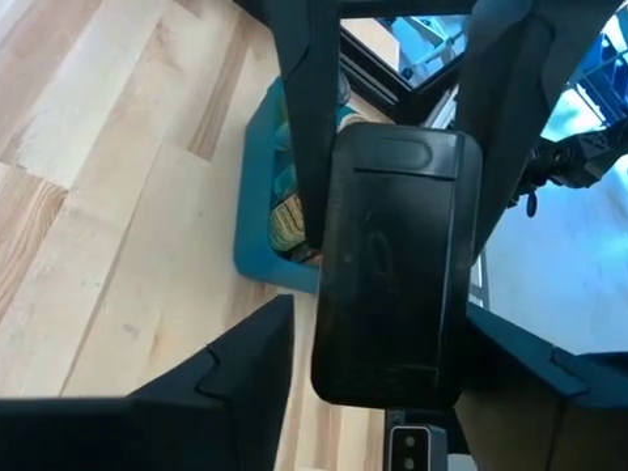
### Is the tin at (393,262) nearer the camera than the point at (207,435) is?
No.

### How far away from the viewer does the point at (43,326) sit? Measure in centimetres. Just the number.
26.6

### depth from camera for the point at (356,372)
Measure in centimetres. Just the number.
8.2

### distance from camera to the point at (130,79)? Measure in centimetres. Just the number.
36.3

### From the point at (168,122), how far is the tin at (393,262)? Measure in centimetres. Just the number.
33.8

### Taking 40cm as the threshold, is the point at (383,101) beyond it from the camera?
Yes.

### Between the point at (431,250) and the point at (168,122), which is at greater depth?
point at (168,122)

